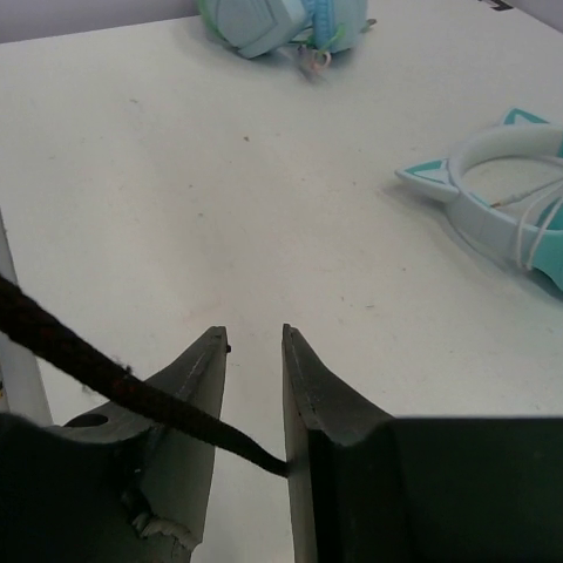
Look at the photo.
### how far do I still have to push forward to be even with the headphones @ (256, 26)
Answer in centimetres. Tell me briefly.
Roughly 40.3 centimeters.

